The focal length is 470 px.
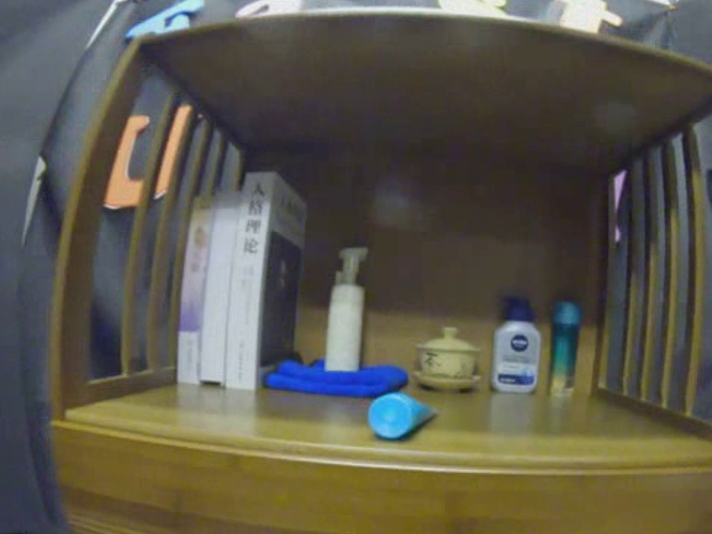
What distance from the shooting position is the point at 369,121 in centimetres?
54.0

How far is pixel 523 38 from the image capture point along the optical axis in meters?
0.328

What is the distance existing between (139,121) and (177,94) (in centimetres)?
85.1

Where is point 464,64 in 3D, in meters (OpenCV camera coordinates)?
(0.087, -0.219, 0.388)

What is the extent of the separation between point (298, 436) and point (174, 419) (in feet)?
0.358

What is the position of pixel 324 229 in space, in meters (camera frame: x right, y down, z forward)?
(-0.050, -0.068, 0.741)

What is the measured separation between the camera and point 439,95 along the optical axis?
455mm

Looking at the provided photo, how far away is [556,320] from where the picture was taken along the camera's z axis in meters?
0.646

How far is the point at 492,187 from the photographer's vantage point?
72.1cm

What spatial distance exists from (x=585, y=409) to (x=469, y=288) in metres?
0.282

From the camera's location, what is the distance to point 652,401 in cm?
42.9

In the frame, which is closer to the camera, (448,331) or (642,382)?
(642,382)

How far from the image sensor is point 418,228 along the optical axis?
0.723 meters

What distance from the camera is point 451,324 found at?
0.690 meters

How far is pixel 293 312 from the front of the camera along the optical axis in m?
0.699

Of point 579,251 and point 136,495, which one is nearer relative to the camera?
point 136,495

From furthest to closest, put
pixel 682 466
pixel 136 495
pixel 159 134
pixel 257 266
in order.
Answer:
1. pixel 257 266
2. pixel 159 134
3. pixel 136 495
4. pixel 682 466

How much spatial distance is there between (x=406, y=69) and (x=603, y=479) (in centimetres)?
43.0

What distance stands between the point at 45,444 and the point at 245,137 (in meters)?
1.073

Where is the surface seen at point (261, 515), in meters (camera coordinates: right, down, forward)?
(-0.074, 0.192, 0.281)

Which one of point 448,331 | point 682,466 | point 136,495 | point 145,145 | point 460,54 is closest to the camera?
point 682,466

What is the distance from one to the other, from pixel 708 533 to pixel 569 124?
484 mm

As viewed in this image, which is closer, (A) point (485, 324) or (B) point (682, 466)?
(B) point (682, 466)
